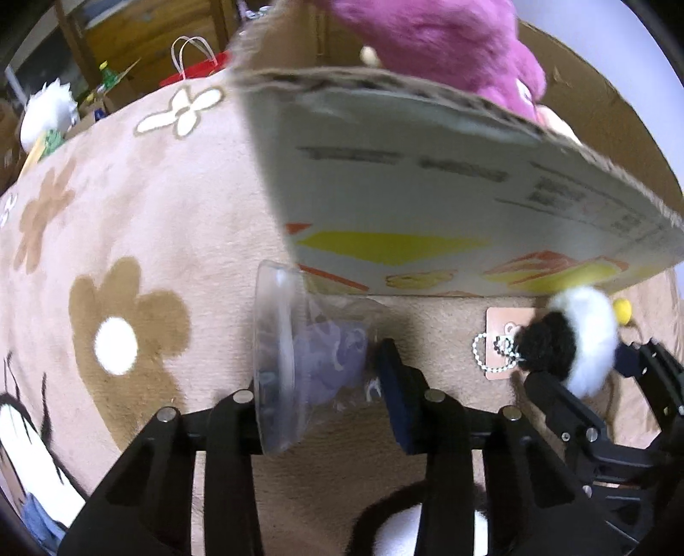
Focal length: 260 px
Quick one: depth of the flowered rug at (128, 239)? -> 13.5 cm
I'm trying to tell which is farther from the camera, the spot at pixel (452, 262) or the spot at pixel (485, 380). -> the spot at pixel (485, 380)
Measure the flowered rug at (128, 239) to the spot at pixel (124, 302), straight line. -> 4.5 cm
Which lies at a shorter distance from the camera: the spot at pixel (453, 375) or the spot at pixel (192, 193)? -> the spot at pixel (453, 375)
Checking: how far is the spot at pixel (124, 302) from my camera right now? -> 12.1 cm
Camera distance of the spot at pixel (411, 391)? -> 8.2 cm
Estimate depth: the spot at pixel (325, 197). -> 4.9 cm
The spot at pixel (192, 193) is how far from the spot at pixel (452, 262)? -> 15.7 cm
